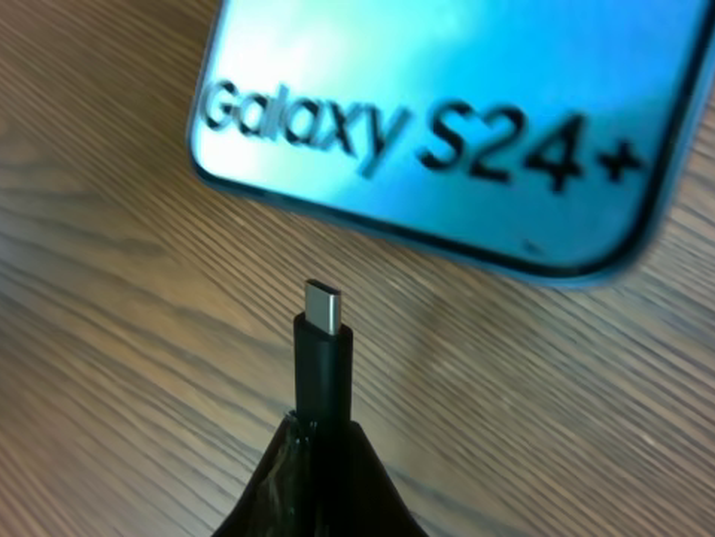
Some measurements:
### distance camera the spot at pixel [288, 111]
Roughly 3 in.

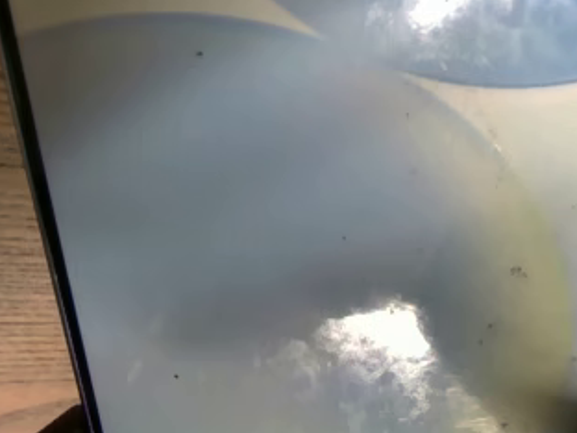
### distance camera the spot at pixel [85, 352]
Roughly 3 in.

